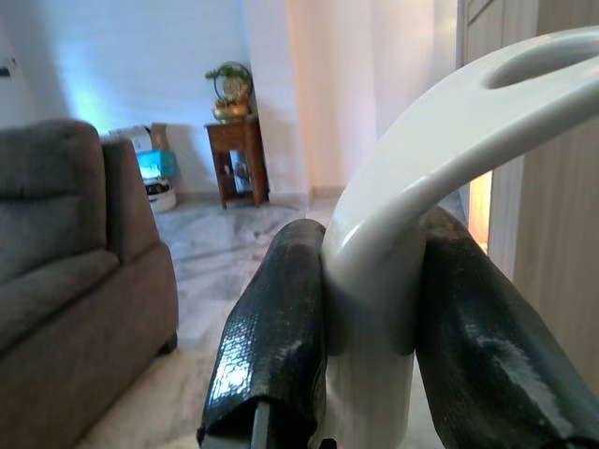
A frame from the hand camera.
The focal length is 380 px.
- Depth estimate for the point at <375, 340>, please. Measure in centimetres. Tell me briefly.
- Looking through the camera, the point at <375, 340> is about 7.5 cm away.
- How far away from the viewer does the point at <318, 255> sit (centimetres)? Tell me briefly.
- The point at <318, 255> is at a depth of 7.4 cm.
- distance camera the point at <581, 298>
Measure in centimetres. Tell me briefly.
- The point at <581, 298> lies at roughly 89.4 cm from the camera.
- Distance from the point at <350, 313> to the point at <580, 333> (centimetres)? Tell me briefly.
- Going straight from the point at <580, 333> to the point at <350, 313> covers 112.2 cm.
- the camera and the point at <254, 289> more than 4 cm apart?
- yes
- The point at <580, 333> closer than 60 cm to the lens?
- no
